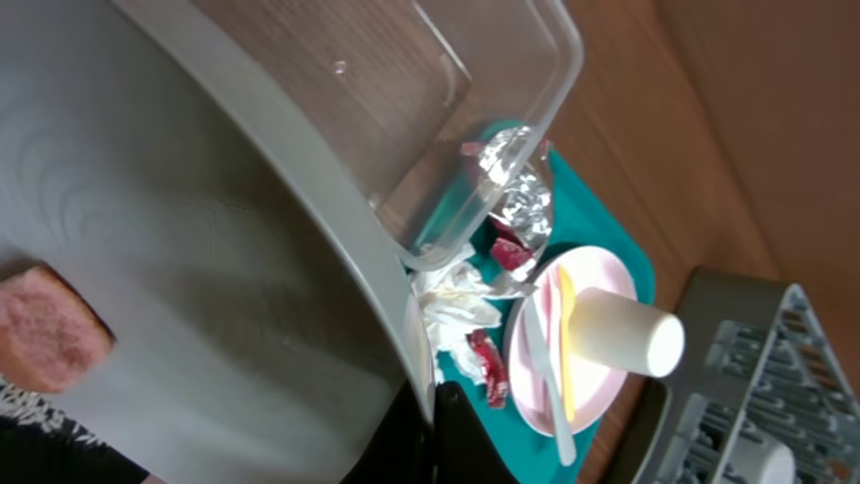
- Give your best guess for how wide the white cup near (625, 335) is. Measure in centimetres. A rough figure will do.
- Something like 6cm.
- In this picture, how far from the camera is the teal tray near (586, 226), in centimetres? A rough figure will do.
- Maybe 44cm.
